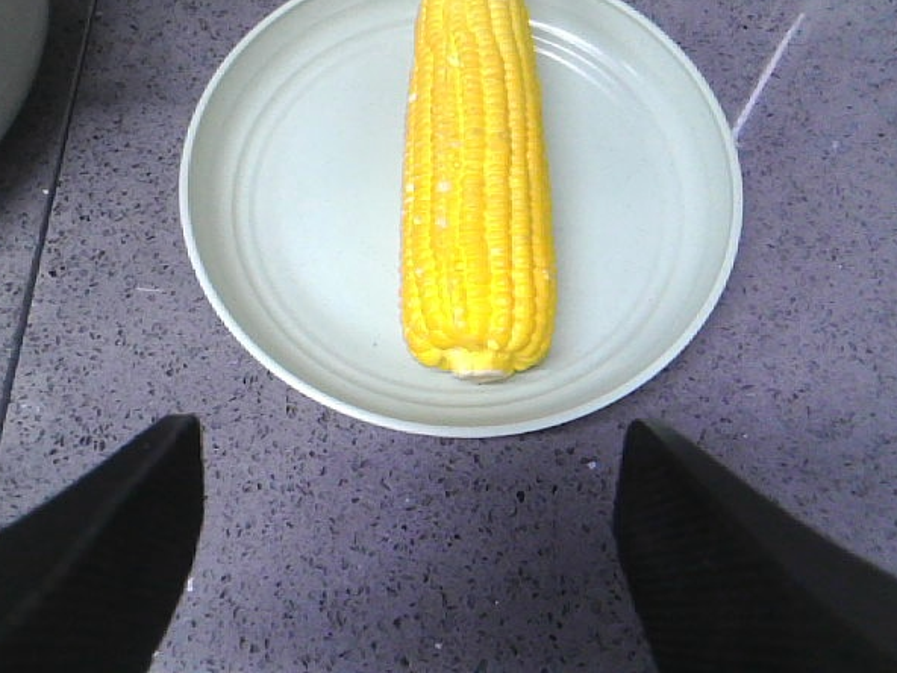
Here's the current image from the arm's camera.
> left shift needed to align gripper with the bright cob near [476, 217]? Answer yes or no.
No.
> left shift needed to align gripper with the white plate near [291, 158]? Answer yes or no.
Yes.
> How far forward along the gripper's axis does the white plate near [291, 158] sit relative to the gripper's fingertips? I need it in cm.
18.4cm.
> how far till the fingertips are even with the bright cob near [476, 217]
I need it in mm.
120mm.
